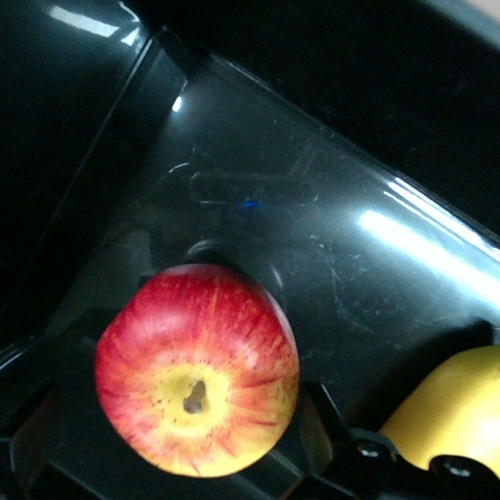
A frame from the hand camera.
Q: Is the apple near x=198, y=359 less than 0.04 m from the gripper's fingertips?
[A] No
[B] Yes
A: A
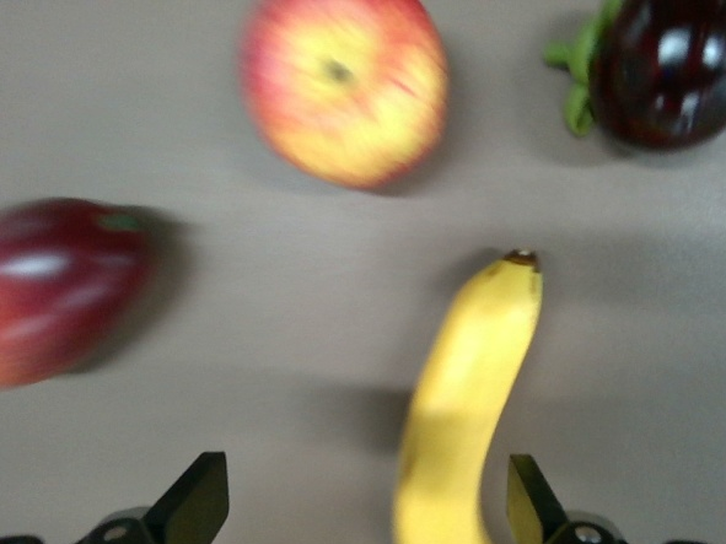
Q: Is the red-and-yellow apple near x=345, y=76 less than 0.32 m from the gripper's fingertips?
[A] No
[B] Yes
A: B
